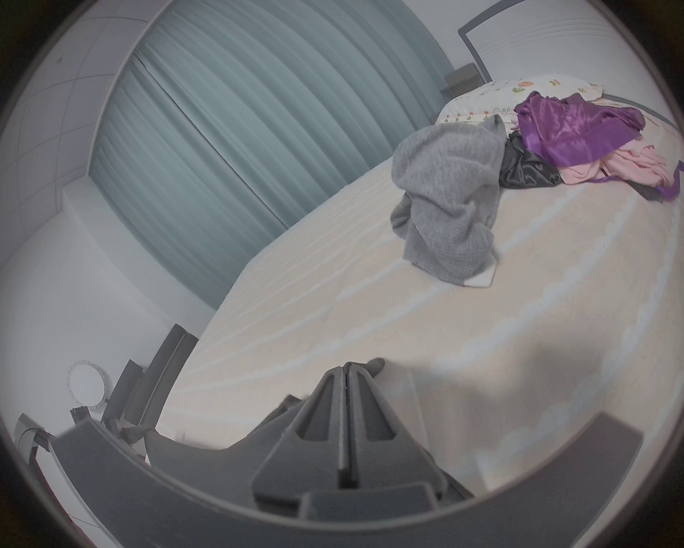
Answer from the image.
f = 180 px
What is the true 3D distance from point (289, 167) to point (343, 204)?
78.7 centimeters.
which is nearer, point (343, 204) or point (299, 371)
Point (299, 371).
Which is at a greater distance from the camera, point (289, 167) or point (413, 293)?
Point (289, 167).
